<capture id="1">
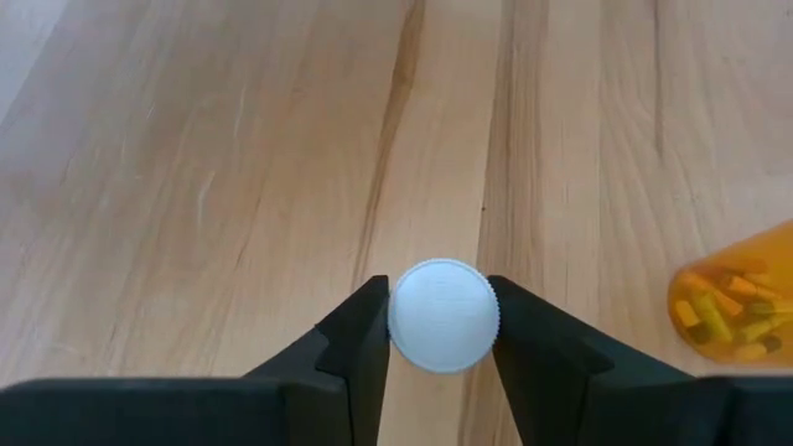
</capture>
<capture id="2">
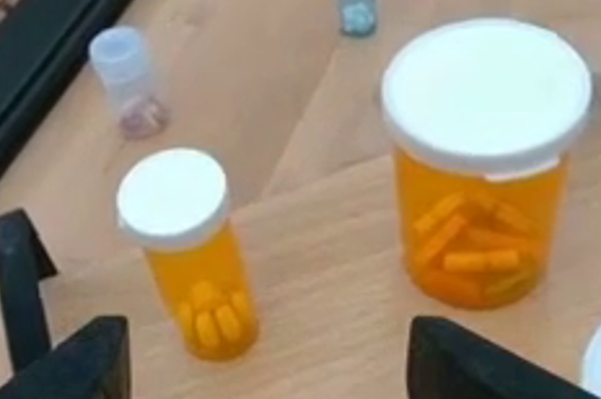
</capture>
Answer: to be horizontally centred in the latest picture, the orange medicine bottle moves left.
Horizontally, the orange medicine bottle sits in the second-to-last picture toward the right.
